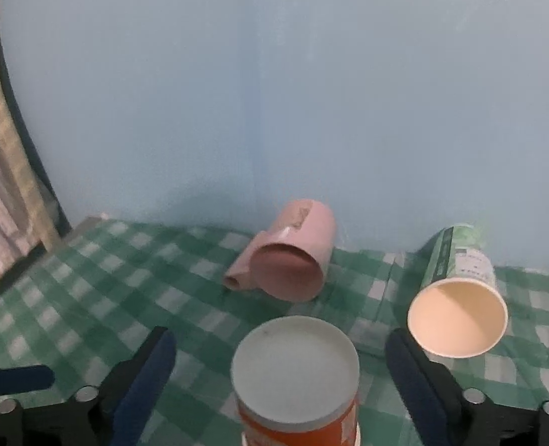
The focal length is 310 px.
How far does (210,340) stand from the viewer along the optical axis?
0.271 metres

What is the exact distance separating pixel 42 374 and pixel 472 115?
431 millimetres

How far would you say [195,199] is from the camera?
0.427m

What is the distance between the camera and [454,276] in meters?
0.201

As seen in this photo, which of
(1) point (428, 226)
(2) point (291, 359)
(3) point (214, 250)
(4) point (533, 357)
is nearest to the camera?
(2) point (291, 359)

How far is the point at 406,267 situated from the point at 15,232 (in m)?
0.722

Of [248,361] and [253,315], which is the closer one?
[248,361]

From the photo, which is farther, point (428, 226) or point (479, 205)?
point (428, 226)

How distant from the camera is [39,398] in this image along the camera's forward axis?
0.206m

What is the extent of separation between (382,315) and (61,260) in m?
0.461

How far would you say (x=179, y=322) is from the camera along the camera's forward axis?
29.3cm

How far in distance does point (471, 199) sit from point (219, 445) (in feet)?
1.120

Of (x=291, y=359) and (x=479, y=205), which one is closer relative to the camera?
(x=291, y=359)

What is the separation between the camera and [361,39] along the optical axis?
25.2 cm

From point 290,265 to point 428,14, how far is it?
29.2 centimetres

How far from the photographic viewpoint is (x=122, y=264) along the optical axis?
15.08 inches

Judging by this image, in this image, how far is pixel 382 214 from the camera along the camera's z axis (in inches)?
13.50

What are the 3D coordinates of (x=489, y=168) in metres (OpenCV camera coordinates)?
(0.226, -0.063, 0.268)

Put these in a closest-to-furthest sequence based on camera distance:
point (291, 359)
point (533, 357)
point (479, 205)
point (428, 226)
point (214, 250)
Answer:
point (291, 359) < point (533, 357) < point (479, 205) < point (428, 226) < point (214, 250)

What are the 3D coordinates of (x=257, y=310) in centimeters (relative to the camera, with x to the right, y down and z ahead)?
(-1.7, 8.7, 29.9)

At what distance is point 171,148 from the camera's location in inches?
15.53

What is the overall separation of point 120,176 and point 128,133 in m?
0.084

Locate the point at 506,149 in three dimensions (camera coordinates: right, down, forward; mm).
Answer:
(239, -83, 249)
